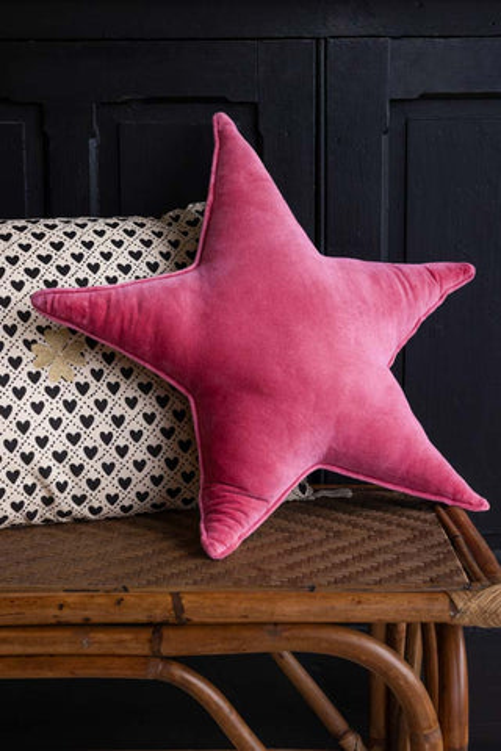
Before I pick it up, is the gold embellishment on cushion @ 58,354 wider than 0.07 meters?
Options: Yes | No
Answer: No
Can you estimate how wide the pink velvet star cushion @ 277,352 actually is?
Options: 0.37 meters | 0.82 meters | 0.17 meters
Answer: 0.37 meters
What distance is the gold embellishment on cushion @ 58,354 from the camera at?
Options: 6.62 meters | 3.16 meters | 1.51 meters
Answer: 1.51 meters
